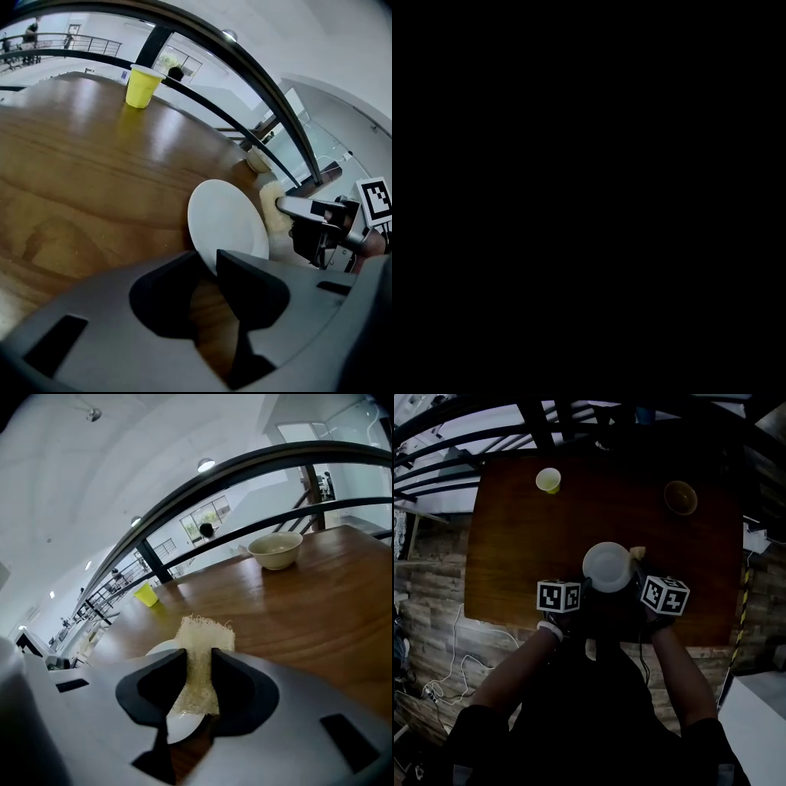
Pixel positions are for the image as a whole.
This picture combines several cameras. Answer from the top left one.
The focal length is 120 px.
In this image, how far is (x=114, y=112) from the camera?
0.524 ft

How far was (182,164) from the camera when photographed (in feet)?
0.600

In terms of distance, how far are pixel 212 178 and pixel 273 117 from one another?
2.471 m

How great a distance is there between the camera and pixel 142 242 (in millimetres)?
97

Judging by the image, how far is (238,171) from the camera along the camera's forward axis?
29.2 centimetres

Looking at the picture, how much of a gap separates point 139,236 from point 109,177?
0.230 ft

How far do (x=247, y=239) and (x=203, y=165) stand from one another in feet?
0.497

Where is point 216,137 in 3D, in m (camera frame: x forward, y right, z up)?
(0.347, 0.063, 0.190)

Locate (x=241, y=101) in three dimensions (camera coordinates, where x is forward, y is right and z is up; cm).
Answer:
(157.7, 75.7, 164.7)

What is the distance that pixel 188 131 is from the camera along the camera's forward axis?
0.857 ft

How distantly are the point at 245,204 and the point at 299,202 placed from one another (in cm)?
8.8

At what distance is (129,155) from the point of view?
137mm

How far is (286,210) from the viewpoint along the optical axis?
154 mm

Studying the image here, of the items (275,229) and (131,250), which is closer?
(131,250)

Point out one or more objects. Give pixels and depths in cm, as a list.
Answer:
- white plate (226, 222): 16.0 cm

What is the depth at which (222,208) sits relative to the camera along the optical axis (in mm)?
169

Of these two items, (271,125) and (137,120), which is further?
(271,125)

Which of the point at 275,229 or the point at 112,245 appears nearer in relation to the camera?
the point at 112,245
